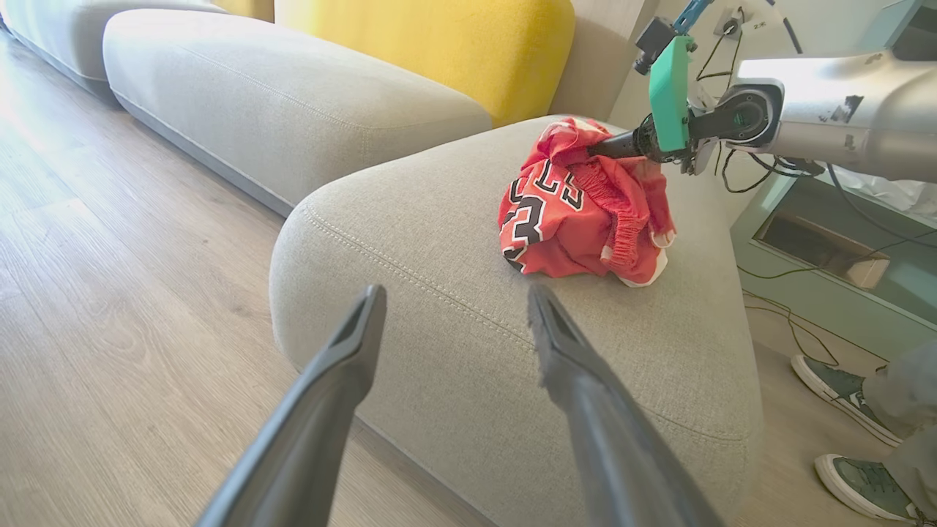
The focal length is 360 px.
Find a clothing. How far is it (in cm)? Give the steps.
Pixel: (577, 212)
Endpoints: (505, 190), (668, 209)
Span in pixels = sqrt((668 - 505)^2 + (209 - 190)^2) = 164 px
True span ≈ 15.7 cm
Distance = focal length * true span / span in pixels = 360 * 15.7 / 164 = 34.5 cm
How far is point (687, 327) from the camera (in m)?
0.334
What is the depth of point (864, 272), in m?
1.052
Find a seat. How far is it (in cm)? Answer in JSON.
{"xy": [411, 190], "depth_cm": 43.5}
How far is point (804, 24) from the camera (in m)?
1.006
